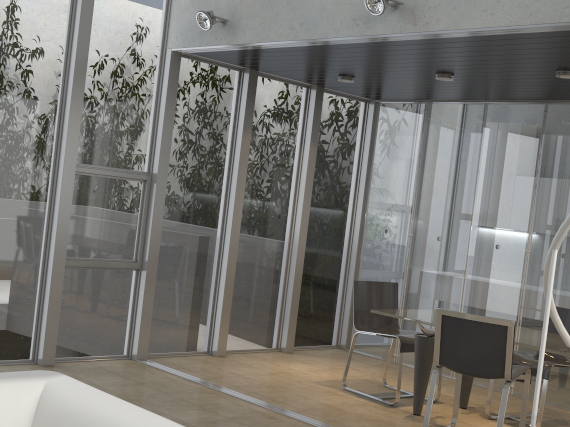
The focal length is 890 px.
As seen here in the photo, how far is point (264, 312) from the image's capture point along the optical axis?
880 cm

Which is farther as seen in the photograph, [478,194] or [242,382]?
[478,194]

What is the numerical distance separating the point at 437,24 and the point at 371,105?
12.8 feet

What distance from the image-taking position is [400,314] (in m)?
6.99

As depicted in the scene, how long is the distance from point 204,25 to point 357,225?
131 inches

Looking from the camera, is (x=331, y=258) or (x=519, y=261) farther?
(x=331, y=258)

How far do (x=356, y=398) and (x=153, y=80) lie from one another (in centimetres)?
317

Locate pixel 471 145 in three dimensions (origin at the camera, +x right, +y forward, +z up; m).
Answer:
(1.81, 8.66, 0.66)

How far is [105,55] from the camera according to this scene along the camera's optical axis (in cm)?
725

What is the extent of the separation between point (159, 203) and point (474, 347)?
3060mm

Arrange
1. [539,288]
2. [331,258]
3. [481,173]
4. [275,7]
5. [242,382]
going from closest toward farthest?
[275,7] < [242,382] < [539,288] < [481,173] < [331,258]

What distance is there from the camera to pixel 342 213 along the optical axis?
374 inches

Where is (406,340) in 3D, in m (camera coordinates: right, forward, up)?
(0.97, 7.09, -1.01)

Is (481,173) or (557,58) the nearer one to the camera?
(557,58)

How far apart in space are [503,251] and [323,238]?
192 cm

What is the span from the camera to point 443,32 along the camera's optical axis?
5589 millimetres

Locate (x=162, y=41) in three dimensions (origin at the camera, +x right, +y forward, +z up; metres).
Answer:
(-1.05, 7.63, 1.48)

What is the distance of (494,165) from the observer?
8.45 meters

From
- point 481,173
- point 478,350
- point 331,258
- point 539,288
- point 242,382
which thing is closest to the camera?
point 478,350

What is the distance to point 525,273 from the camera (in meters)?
8.11

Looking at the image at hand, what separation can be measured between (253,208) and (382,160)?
167cm

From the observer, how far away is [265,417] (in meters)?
6.20

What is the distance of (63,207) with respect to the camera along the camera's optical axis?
6975 millimetres
